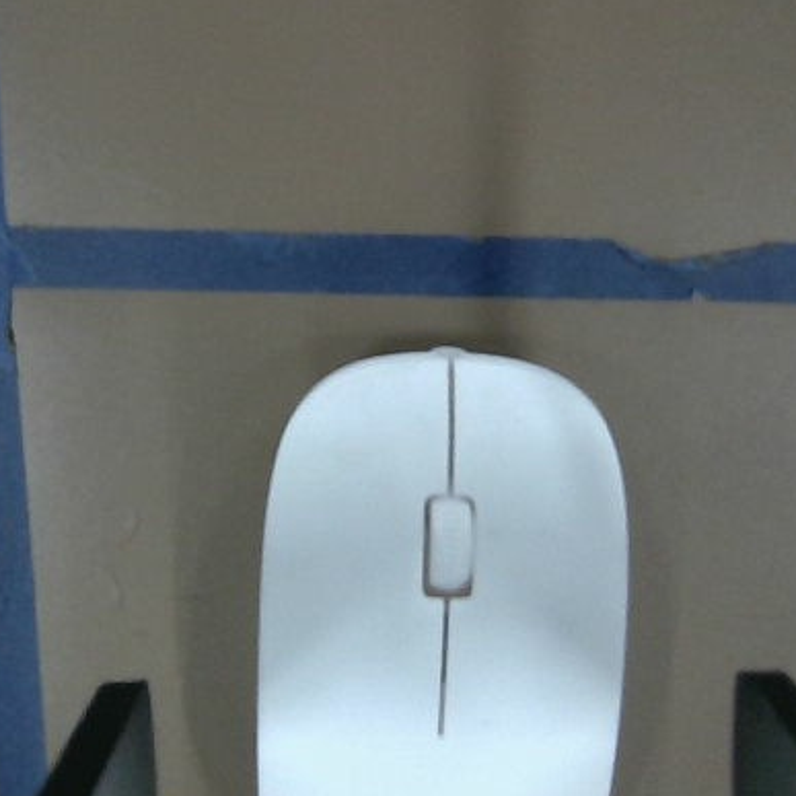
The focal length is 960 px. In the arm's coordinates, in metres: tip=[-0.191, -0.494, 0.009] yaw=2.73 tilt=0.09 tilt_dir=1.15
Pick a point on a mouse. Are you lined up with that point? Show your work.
Mouse: pixel (441, 630)
Going straight down, the gripper lands at: (436, 698)
Gap right in the image ≈ -0.001 m
Gap up in the image ≈ 0.016 m
Image right, in the arm's axes = (cos(yaw), sin(yaw)) = (cos(2.73), sin(2.73)) = (-0.916, 0.400)
Image up, in the arm's axes = (-sin(yaw), cos(yaw)) = (-0.400, -0.916)
Move = gap right × image right + gap up × image up = -0.001 × (-0.916, 0.400) + 0.016 × (-0.400, -0.916) = (-0.005, -0.015) m
Target = tip + move = (-0.191, -0.494) + (-0.005, -0.015) = (-0.196, -0.509) m
Distance to move = √((-0.005)² + (-0.015)²) = 0.016 m
Lined up (within 0.02 m)? 0.016 < 0.02, so yes
